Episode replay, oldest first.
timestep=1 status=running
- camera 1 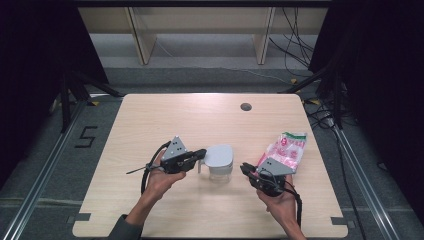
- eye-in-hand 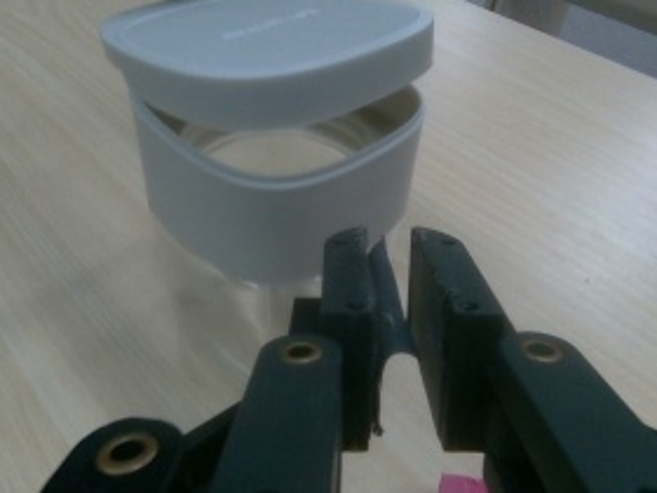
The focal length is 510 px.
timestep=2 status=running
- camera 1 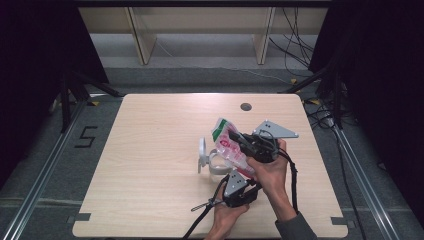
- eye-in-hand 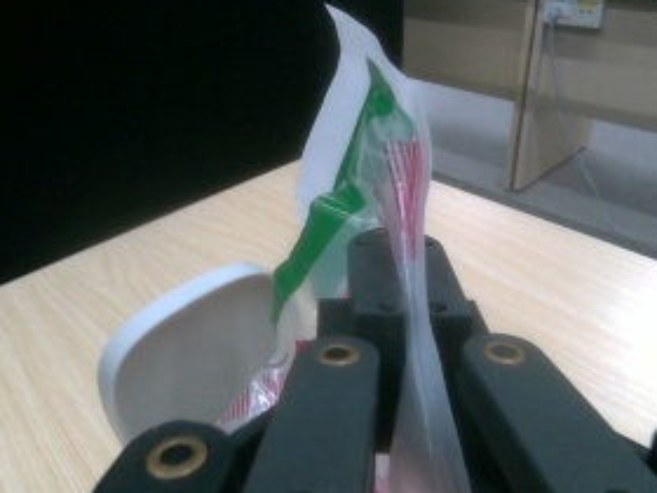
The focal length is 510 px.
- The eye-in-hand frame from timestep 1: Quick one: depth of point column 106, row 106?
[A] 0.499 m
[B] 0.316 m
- B
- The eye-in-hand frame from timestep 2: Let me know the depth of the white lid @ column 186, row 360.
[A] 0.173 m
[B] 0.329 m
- A
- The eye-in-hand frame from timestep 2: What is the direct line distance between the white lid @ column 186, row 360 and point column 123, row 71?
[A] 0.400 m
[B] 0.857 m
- B
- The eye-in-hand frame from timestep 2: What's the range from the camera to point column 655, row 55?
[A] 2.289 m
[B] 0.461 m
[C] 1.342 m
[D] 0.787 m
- C
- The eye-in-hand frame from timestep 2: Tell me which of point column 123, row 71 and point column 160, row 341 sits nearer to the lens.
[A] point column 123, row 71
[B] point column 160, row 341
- B
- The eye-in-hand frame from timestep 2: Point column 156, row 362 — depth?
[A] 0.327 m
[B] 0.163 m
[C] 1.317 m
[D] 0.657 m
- B
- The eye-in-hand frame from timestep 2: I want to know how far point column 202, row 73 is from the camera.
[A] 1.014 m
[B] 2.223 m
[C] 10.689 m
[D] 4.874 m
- A
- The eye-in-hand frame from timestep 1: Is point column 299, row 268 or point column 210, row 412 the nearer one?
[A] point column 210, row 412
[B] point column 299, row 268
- B
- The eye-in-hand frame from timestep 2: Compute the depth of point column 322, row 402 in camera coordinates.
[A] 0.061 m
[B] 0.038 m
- A
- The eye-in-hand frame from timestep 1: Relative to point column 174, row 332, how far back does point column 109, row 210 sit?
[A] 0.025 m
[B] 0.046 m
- B
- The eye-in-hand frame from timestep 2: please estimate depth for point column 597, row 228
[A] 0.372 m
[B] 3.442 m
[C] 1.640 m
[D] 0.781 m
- C
